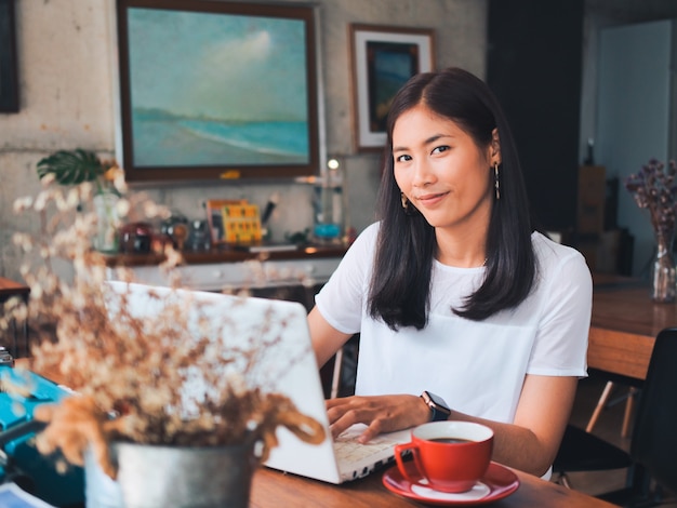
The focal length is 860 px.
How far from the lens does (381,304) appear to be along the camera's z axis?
6.15ft

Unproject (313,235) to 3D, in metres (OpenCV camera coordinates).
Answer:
(-0.16, -0.12, 5.52)

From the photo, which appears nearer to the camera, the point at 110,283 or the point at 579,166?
the point at 110,283

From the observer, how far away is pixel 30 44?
180 inches

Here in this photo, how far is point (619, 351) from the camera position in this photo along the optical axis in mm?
2646

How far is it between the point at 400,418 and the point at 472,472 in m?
0.30

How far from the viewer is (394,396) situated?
1442 millimetres

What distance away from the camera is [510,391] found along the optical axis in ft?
5.80

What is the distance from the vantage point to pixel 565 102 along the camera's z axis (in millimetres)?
5766

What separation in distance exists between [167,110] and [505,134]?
3.43 metres

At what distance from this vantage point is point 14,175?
4.59 m

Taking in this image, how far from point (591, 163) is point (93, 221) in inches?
261

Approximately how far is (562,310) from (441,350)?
0.91 ft

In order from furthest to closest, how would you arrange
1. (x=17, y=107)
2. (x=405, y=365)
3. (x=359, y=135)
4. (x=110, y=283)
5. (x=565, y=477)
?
(x=359, y=135) > (x=17, y=107) > (x=565, y=477) > (x=405, y=365) > (x=110, y=283)

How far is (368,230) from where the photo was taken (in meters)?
2.06

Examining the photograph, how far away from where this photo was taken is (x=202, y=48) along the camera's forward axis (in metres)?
5.00

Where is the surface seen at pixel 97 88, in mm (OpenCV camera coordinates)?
(-1346, -929, 4793)

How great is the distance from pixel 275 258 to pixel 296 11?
5.33 ft

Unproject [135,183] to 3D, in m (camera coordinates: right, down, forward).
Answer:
(-1.15, -0.40, 4.84)

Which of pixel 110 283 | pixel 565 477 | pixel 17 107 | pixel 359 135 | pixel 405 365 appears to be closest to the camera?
pixel 110 283

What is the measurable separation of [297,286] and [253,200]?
935mm

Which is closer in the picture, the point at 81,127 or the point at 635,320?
the point at 635,320

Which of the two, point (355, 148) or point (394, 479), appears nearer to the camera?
point (394, 479)
